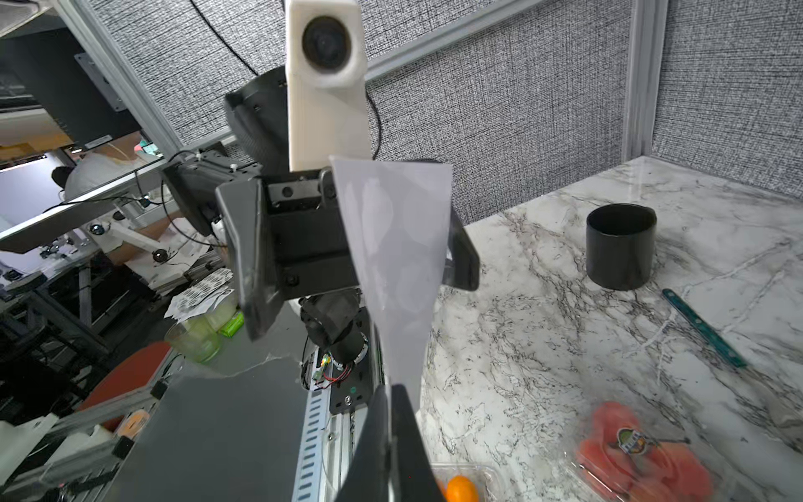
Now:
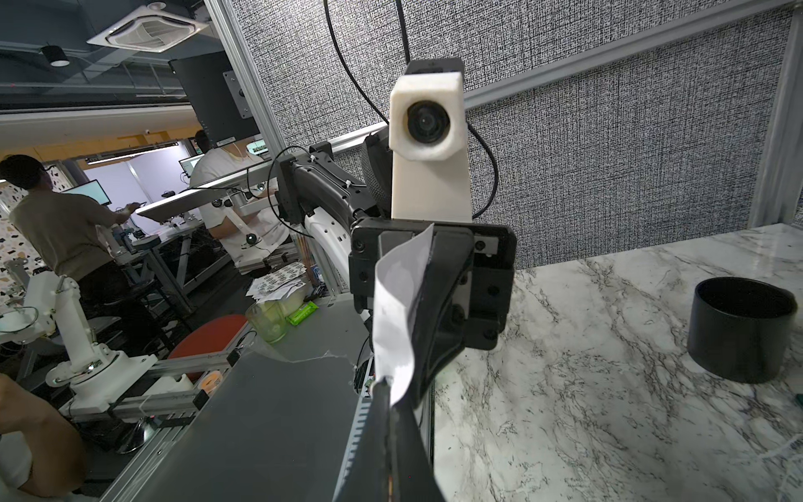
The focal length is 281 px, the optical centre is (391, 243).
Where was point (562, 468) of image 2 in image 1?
[501, 402]
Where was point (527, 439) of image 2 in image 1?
[470, 386]
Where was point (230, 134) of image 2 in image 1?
[103, 133]
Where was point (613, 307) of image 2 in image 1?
[529, 249]
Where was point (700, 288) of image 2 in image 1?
[590, 218]
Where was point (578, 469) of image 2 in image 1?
[514, 398]
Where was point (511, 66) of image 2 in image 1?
[411, 29]
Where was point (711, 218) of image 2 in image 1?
[595, 159]
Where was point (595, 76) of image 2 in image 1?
[489, 36]
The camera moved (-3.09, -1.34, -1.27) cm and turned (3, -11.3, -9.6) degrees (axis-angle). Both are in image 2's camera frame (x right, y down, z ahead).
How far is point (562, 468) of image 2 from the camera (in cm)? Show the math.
Same point in image 1: (501, 402)
Lens distortion: small, but non-square pixels can throw off triangulation
Depth by eye ~ 34.6 cm
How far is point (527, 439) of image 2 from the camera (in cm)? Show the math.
Same point in image 1: (470, 386)
Lens distortion: small, but non-square pixels can throw off triangulation
Depth by eye ~ 38.3 cm
